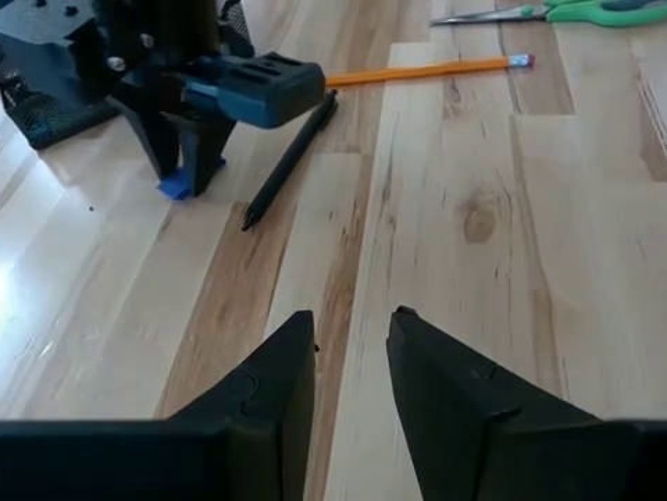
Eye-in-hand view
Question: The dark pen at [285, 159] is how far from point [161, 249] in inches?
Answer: Approximately 3.9 inches

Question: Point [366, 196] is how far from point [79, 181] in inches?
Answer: Approximately 8.2 inches

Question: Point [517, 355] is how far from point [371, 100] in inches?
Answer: Approximately 8.4 inches

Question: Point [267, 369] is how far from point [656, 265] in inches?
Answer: Approximately 9.2 inches

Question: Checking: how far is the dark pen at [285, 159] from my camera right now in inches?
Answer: Approximately 11.9 inches

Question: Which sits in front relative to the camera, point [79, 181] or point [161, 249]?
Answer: Point [161, 249]

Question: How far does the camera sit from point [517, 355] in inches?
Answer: Approximately 8.2 inches

